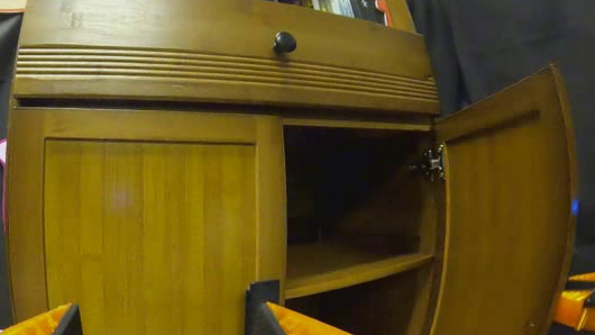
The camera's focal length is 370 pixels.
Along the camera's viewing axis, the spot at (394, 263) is 487 millimeters out.
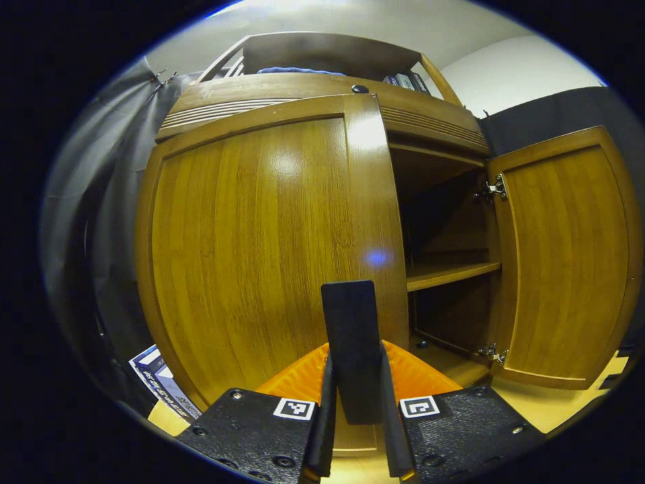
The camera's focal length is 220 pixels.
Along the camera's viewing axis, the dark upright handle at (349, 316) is 112 millimeters out.
